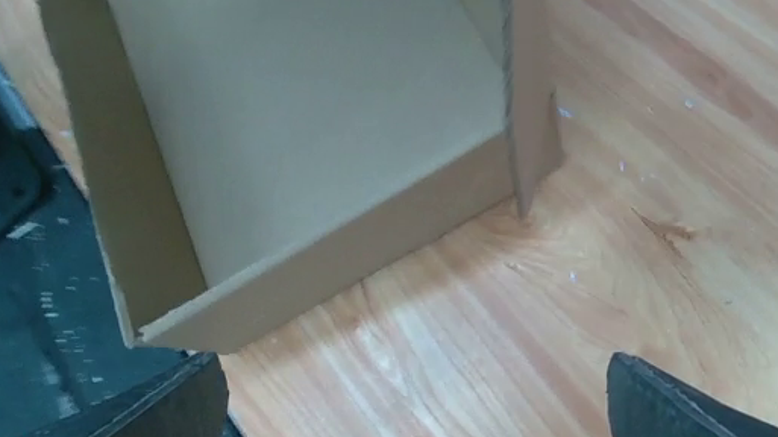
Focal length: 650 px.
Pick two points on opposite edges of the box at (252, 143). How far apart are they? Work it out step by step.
Physical span ≈ 22.1 cm
Edges: (79, 143), (558, 143)
Span in the image = 558 - 79 = 479 px
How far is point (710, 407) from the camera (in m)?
0.108
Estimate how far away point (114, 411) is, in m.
0.107
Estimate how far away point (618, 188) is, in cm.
28.5
